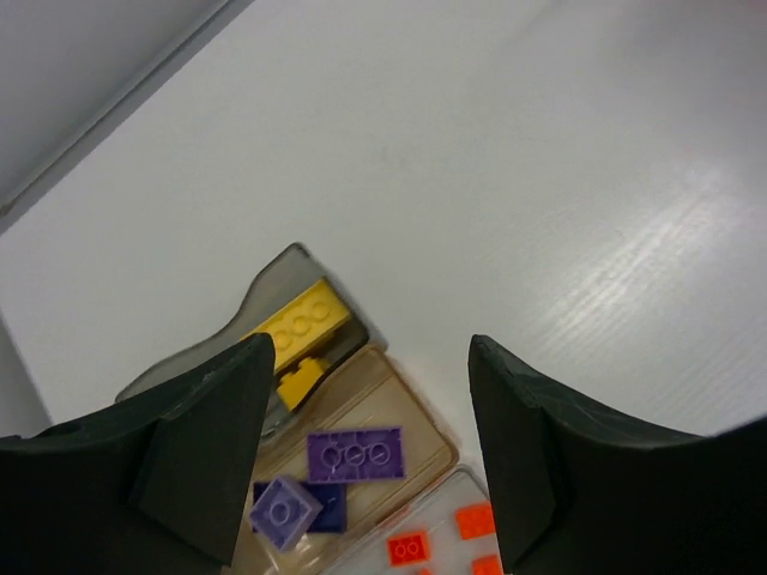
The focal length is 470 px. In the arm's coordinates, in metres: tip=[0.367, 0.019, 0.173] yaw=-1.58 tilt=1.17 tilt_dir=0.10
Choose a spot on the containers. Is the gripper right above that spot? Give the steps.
Containers: at (414, 413)
Spot straight below the gripper: (444, 384)
Error right in the picture ≈ -0.022 m
Error up in the picture ≈ -0.018 m
Picture right, in the arm's axes = (cos(yaw), sin(yaw)) = (cos(-1.58), sin(-1.58)) = (-0.009, -1.000)
Picture up, in the arm's axes = (-sin(yaw), cos(yaw)) = (1.000, -0.009)
Move = error right × picture right + error up × picture up = -0.022 × (-0.009, -1.000) + (-0.018) × (1.000, -0.009) = (-0.018, 0.022) m
New position = tip + move = (0.367, 0.019) + (-0.018, 0.022) = (0.349, 0.041) m
Length of the move = √((-0.018)² + 0.022²) = 0.028 m
Lined up (within 0.02 m)? 0.028 ≥ 0.02, so no
